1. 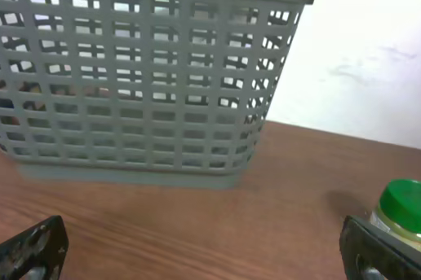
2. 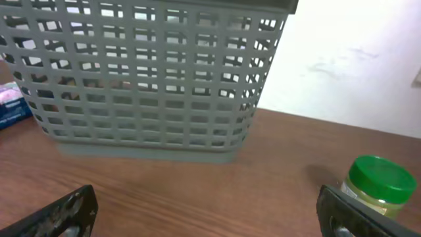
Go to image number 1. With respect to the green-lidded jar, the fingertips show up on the left side of the frame.
